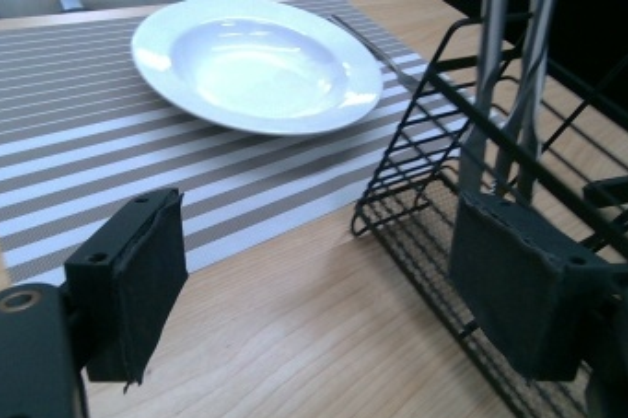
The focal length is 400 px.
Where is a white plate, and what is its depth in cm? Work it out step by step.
Location: (253, 63)
Opposite edges: (137, 67), (376, 67)
Apparent span = 376 − 137 = 239 px
Real span ≈ 20.3 cm
Depth = focal length × real span ÷ apparent span = 400 × 20.3 ÷ 239 = 34.0 cm
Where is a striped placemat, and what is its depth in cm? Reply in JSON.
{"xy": [80, 140], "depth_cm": 28.5}
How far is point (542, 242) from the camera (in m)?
0.078
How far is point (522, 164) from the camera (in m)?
0.151
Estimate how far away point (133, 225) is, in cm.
8.3
